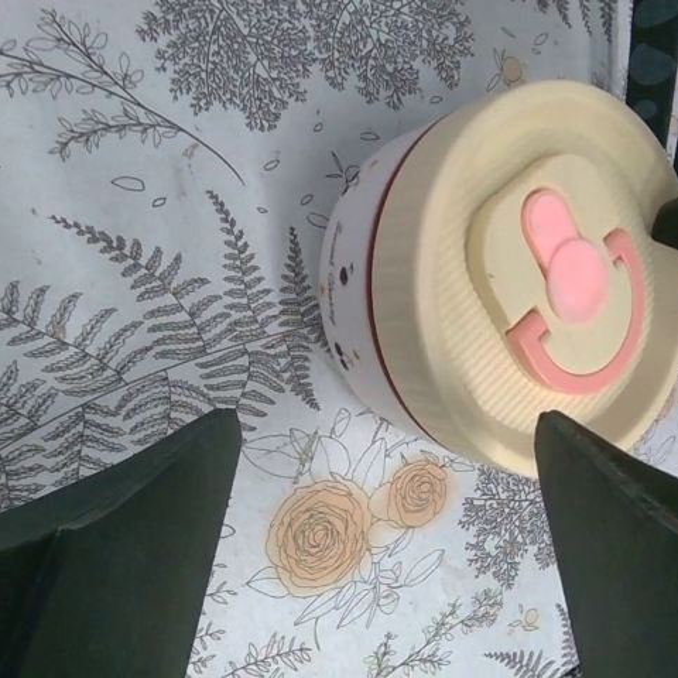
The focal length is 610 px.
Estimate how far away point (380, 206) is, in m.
0.16
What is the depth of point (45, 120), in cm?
15.9
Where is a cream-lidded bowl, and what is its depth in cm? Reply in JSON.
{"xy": [507, 297], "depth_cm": 16.3}
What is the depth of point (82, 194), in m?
0.17
